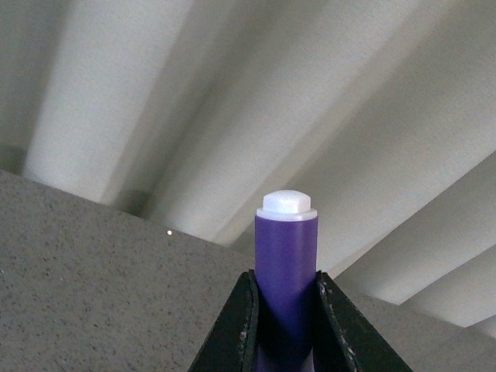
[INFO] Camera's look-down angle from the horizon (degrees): 30
